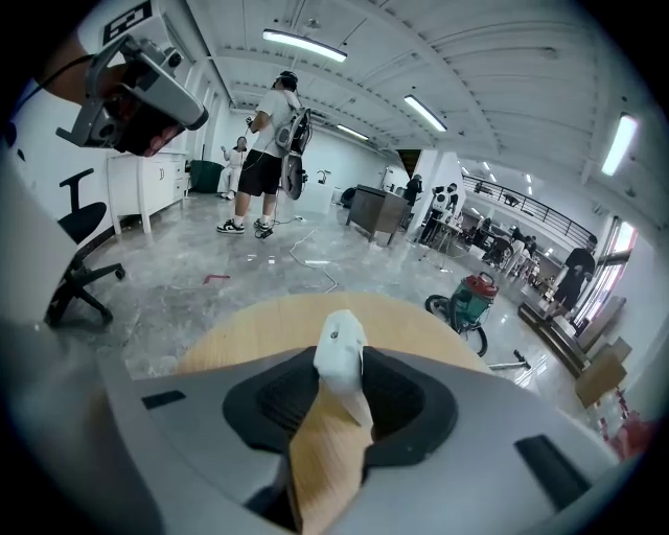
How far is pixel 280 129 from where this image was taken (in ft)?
3.431

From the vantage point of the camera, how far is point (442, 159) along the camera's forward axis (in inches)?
129.29

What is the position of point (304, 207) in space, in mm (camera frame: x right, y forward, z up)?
(-640, 2989, 1236)

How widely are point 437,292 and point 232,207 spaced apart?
303.4 cm

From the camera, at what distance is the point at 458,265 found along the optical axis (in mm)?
2886

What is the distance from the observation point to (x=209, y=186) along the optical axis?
252.9 centimetres

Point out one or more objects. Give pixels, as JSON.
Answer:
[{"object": "remote control", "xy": [341, 359]}]

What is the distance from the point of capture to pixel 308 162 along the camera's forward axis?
193.74 inches

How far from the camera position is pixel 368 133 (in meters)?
4.279

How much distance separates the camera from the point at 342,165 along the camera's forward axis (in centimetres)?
525.1

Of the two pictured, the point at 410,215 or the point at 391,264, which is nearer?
the point at 391,264

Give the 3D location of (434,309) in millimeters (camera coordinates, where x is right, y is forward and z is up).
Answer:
(825, 1197, -341)

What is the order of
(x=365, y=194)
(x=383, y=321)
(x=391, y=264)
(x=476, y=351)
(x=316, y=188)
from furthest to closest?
(x=316, y=188) > (x=365, y=194) > (x=391, y=264) > (x=476, y=351) > (x=383, y=321)

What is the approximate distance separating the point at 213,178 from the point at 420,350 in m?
4.024

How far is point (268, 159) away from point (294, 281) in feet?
3.625

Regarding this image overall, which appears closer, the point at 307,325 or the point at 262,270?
the point at 307,325

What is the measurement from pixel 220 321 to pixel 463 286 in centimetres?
158.1

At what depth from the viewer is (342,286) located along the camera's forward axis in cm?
115.5
